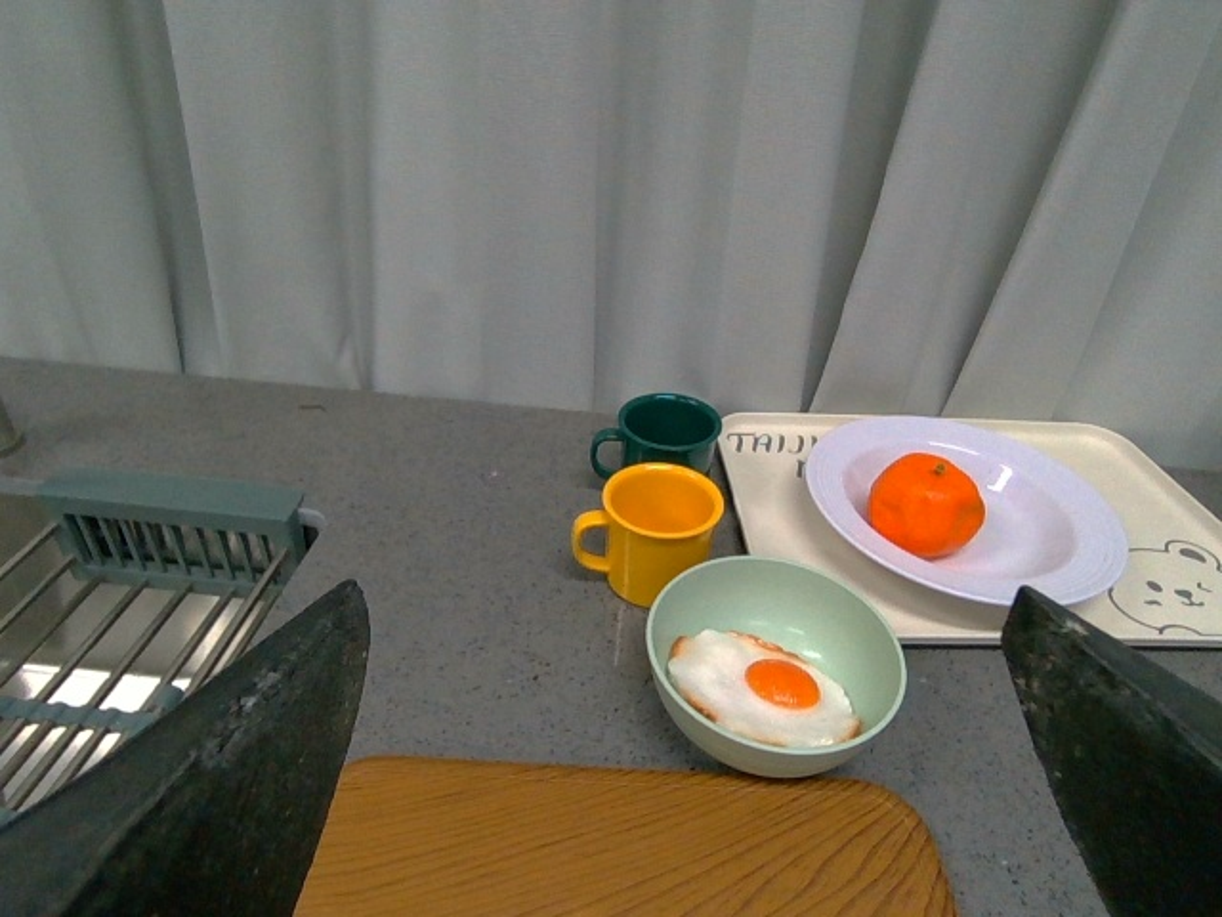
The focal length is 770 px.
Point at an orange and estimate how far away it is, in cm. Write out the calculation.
Location: (927, 505)
Edges: (878, 474), (972, 536)
Span in pixels = √((972 − 878)² + (536 − 474)²) = 113 px
Physical span ≈ 7.6 cm
Depth = focal length × physical span ÷ span in pixels = 770 × 7.6 ÷ 113 = 51.8 cm
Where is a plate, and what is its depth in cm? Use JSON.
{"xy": [1051, 537], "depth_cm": 57.5}
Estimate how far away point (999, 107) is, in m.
0.546
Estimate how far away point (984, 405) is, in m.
0.683
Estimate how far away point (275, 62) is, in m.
0.562
